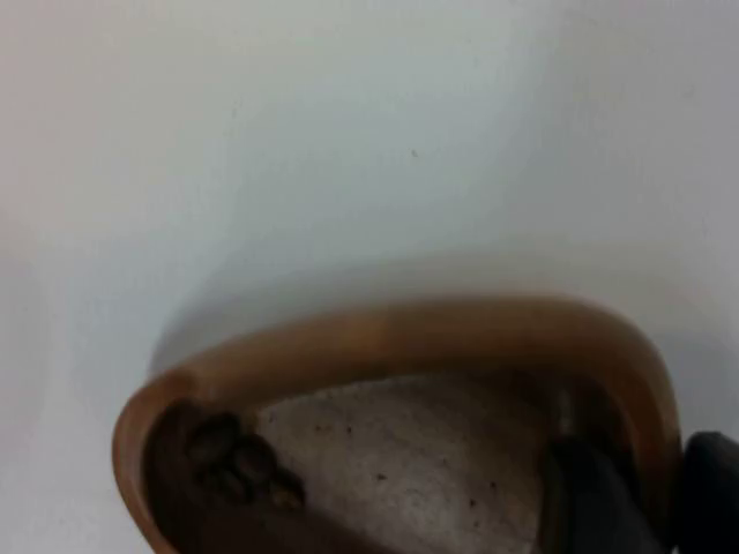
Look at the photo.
[request] distance from the spot at pixel x=687, y=192 to the spot at pixel x=23, y=51 in mm? No need to be exact.
[reply] 125 mm
[request] Check whether the distance from the camera to the spot at pixel x=574, y=276 is below 240 mm. Return a boolean.
[reply] True
[request] What's the camera depth reading for the spot at pixel x=23, y=51 in mm? No need to be exact.
[reply] 133 mm
[request] Say the depth of the spot at pixel x=607, y=163. (Unit: mm) No need to be exact.
[reply] 128 mm
[request] What distance is the spot at pixel x=704, y=316 from the camera at in mm? No need to be exact.
[reply] 131 mm
[request] I'd like to know the distance between the spot at pixel x=214, y=450 and the spot at pixel x=610, y=66. (Unit: mm) No need to be exact.
[reply] 99 mm
[request] What's the spatial distance between the spot at pixel x=704, y=316 and the spot at pixel x=574, y=276 in mm? No need to be exact.
[reply] 25 mm
